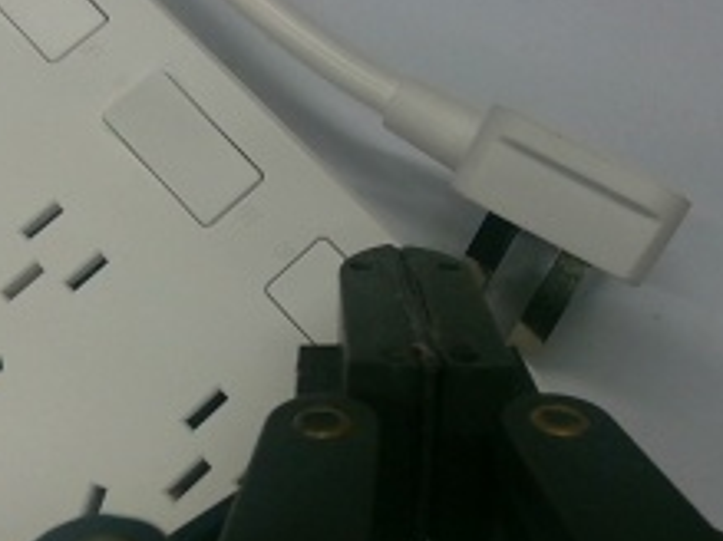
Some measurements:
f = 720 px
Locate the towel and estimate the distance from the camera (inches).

Can't see any towel.

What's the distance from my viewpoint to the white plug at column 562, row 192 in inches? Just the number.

4.5

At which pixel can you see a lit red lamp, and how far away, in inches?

Not in this picture.

